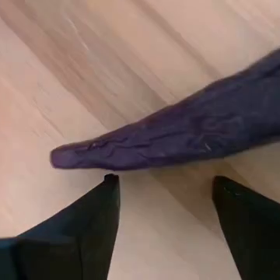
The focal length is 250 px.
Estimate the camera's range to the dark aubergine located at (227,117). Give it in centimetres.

roughly 8.5 centimetres

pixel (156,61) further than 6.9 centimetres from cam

yes

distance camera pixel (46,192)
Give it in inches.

roughly 4.8 inches

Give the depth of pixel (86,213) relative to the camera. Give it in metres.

roughly 0.071 metres

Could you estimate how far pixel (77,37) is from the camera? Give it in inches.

roughly 4.4 inches

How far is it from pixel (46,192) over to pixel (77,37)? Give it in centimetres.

roughly 7.3 centimetres

